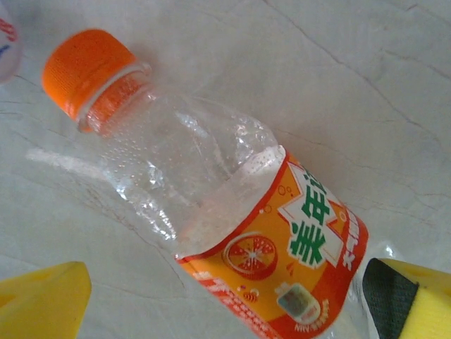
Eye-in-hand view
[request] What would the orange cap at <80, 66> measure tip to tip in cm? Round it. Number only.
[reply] 3
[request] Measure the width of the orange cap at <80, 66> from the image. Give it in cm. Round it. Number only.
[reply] 2
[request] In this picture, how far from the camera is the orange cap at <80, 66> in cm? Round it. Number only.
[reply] 9
